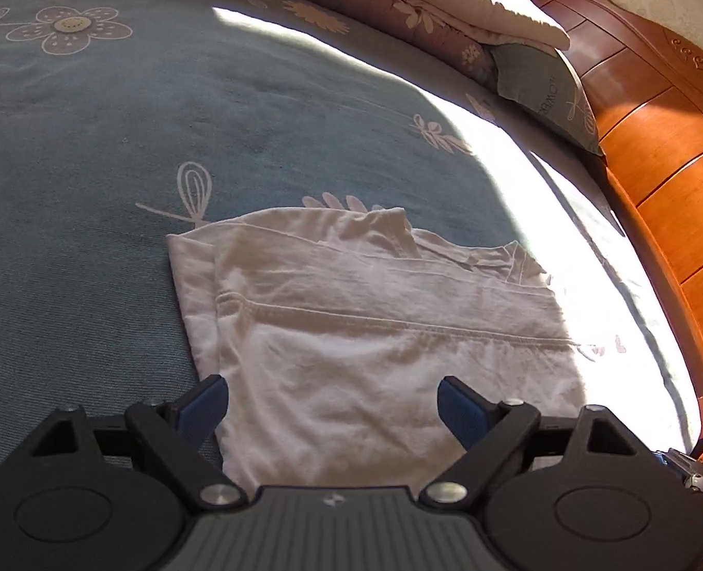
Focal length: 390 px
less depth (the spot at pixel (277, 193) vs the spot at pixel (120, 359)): The spot at pixel (120, 359).
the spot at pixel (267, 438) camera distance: 18.4 cm.
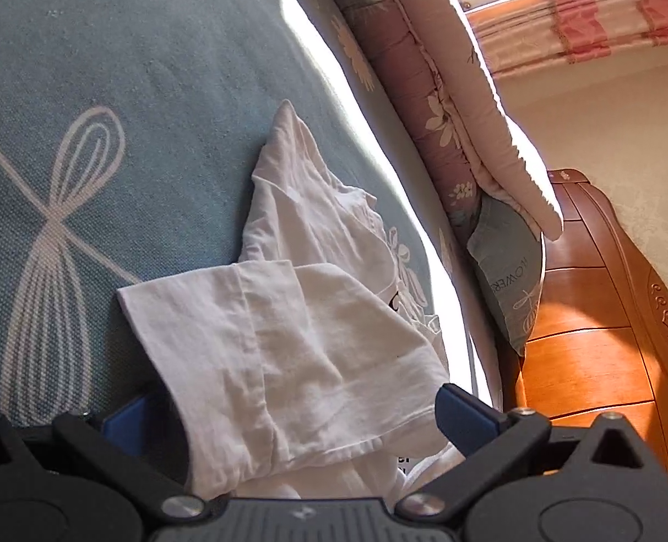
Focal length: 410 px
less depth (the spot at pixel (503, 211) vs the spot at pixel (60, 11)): The spot at pixel (60, 11).
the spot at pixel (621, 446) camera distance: 7.1 cm.
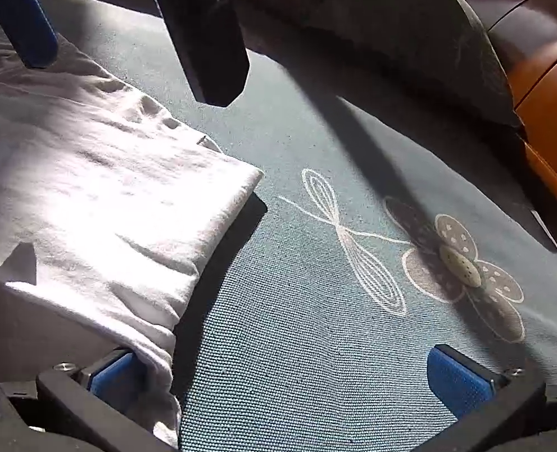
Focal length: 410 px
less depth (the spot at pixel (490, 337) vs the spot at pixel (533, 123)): The spot at pixel (490, 337).
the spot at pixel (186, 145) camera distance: 25.7 cm.
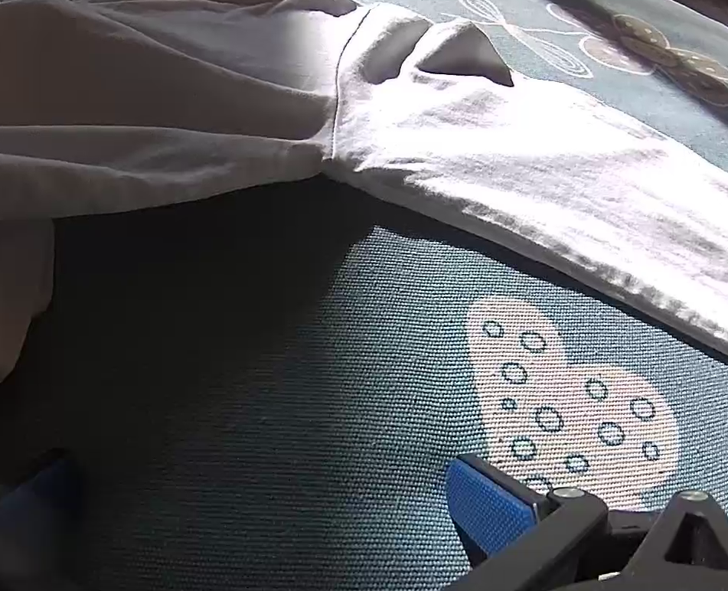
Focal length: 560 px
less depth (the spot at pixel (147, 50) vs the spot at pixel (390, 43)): The spot at pixel (147, 50).
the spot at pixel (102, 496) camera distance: 13.5 cm.
